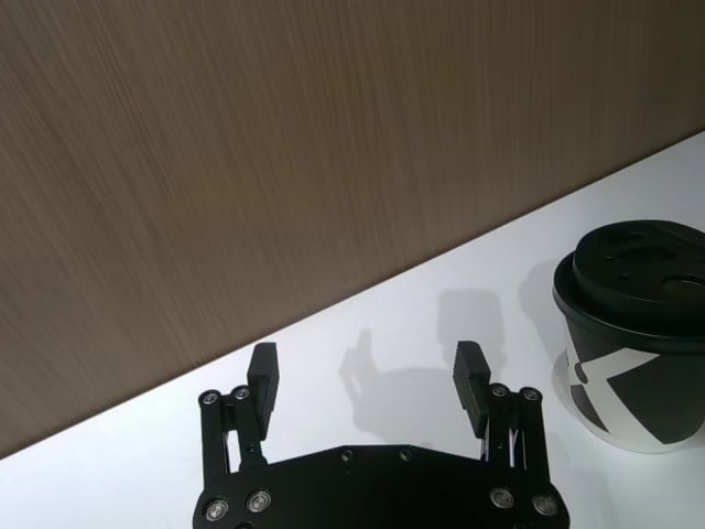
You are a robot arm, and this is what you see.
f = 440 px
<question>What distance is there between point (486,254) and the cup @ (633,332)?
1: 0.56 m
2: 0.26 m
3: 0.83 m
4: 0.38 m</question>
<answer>2</answer>
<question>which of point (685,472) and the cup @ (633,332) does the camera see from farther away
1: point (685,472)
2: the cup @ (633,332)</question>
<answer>1</answer>
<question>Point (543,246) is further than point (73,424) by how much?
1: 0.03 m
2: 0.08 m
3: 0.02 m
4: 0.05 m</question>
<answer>2</answer>
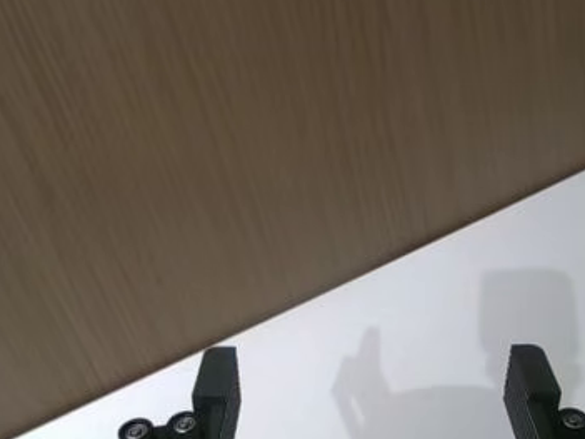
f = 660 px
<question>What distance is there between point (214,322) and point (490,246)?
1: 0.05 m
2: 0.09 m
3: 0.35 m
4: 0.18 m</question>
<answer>4</answer>
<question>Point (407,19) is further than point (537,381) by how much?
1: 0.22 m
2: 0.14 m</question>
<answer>1</answer>
